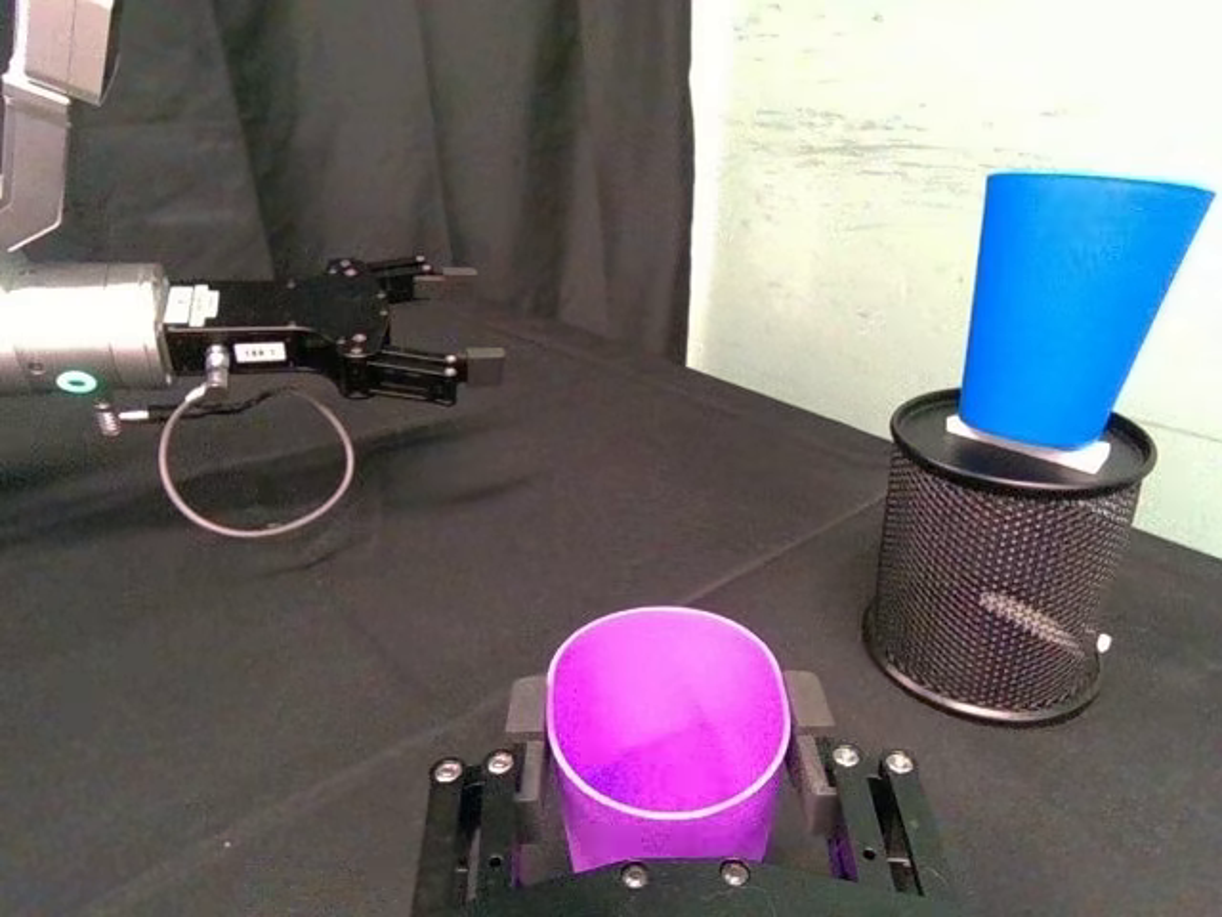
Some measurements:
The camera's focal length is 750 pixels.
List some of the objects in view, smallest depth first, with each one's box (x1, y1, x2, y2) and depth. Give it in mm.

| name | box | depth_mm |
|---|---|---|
| blue cup | [959, 172, 1214, 449] | 220 |
| black mesh basket | [865, 392, 1155, 724] | 245 |
| black curtain | [29, 0, 693, 361] | 854 |

